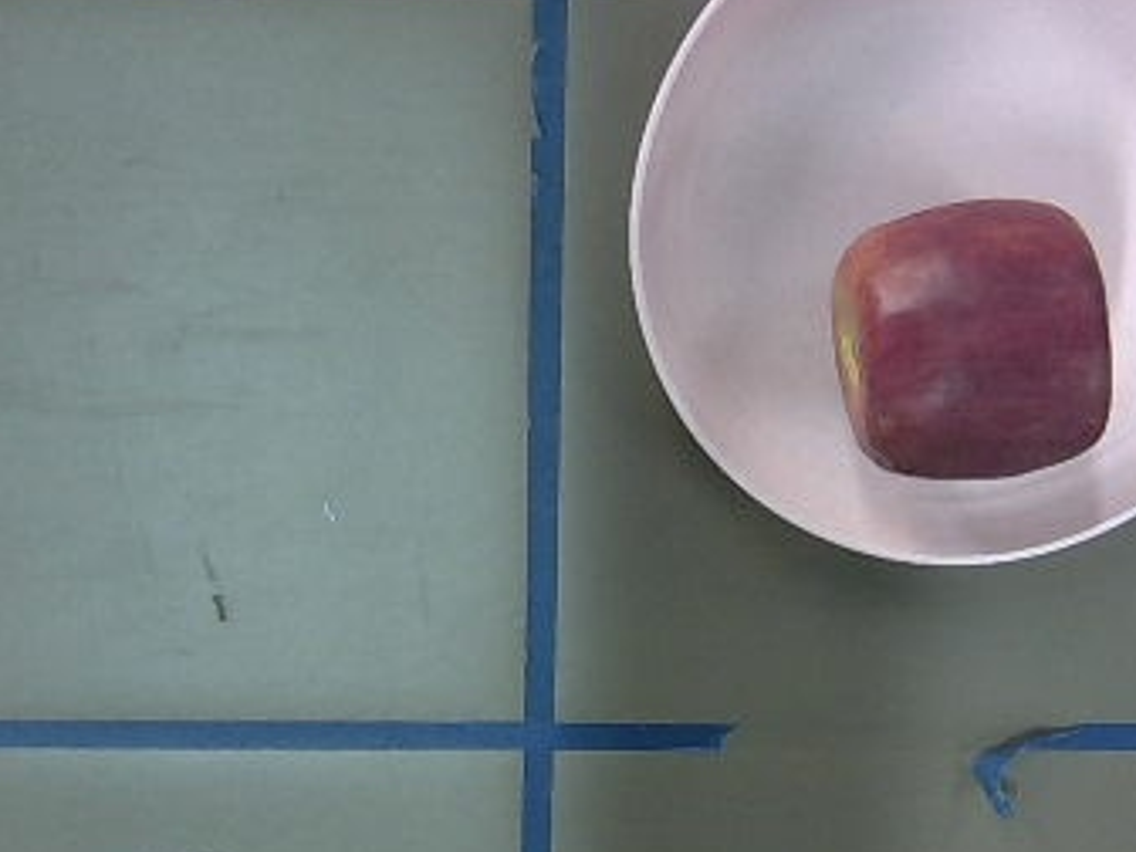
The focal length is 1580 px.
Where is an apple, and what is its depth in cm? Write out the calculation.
Pixel: (975, 349)
Edge pixels: (835, 352), (1108, 327)
Apparent size = √((1108 − 835)² + (352 − 327)²) = 274 px
True size ≈ 7.0 cm
Distance = focal length × true size ÷ apparent size = 1580 × 7.0 ÷ 274 = 40.4 cm
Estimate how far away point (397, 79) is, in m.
0.449
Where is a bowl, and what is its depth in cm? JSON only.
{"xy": [982, 21], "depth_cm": 44.3}
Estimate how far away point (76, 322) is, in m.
0.468
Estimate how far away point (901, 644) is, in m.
0.507
